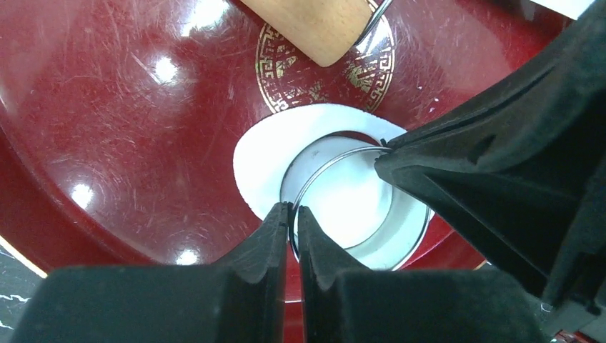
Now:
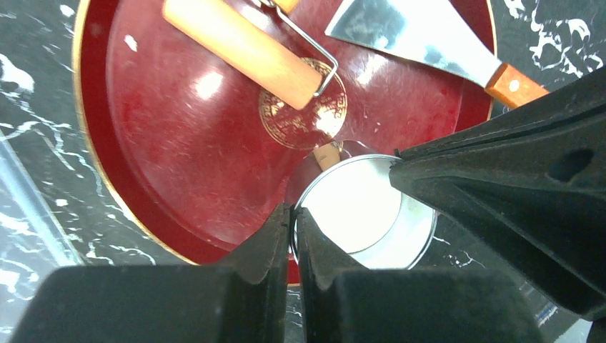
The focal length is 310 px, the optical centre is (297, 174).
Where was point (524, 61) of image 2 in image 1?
out of view
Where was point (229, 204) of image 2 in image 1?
[203, 221]
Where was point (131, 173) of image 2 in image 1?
[24, 171]
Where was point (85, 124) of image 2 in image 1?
out of view
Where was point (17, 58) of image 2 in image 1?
out of view
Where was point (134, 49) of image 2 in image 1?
out of view
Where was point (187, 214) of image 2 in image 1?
[133, 238]
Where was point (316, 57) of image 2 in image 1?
out of view
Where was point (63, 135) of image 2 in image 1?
out of view
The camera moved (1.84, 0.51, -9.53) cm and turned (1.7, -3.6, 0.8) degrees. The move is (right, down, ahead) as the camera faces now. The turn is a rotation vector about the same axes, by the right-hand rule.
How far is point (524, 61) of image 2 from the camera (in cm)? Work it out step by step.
In image 1: out of view, so can't triangulate
Depth by eye: about 27.0 cm
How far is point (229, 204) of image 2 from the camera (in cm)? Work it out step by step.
In image 1: (203, 221)
Lens distortion: small
Corrected for the turn = (203, 221) rotated by (-1.7, 3.6, -0.8) degrees = (224, 231)
Shift in y = 231 - 204 = 27 px
Pixels from centre = 231 - 174 = 57 px
Depth = (focal length * move down - pixels from centre * move ahead) / shift = (310 * 0.51 - 57 * (-9.53)) / 27 = (158.1 - (-543.21)) / 27 = 701.31 / 27 = 26.0 cm
